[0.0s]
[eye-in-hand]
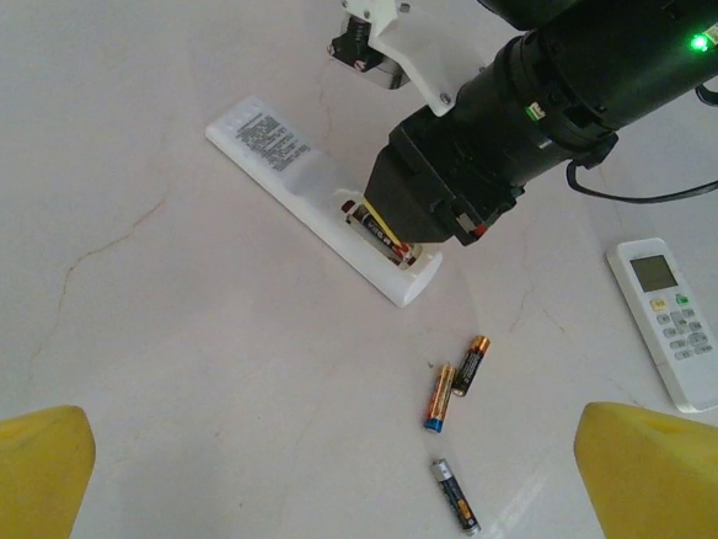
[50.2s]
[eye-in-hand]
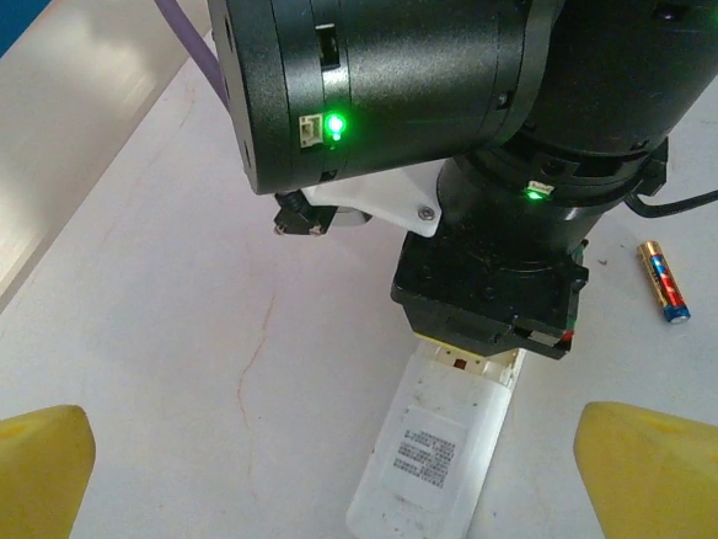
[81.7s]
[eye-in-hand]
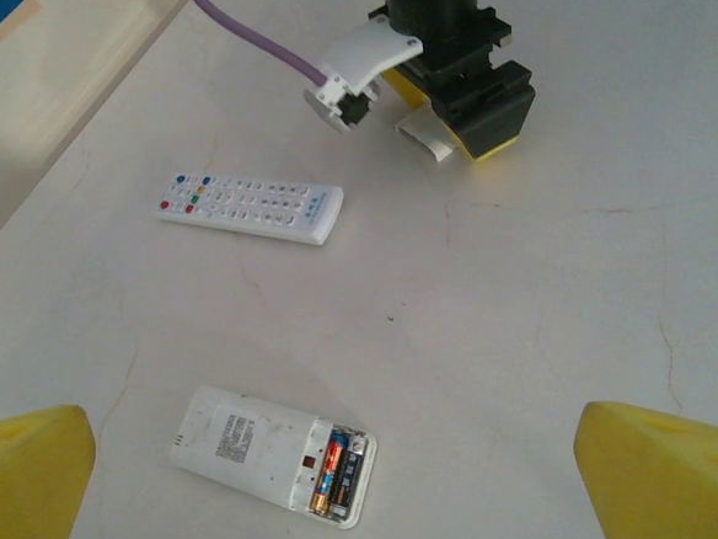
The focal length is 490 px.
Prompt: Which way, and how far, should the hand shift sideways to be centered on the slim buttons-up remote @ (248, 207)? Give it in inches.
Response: Left by 2.6 inches.

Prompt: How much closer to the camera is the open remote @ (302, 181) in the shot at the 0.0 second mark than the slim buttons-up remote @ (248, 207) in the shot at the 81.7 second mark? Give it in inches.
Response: 2.9 inches.

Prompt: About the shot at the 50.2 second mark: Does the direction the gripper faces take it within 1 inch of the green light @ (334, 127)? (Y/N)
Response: N.

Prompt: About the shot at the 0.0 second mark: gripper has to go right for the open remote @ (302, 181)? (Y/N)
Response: N.

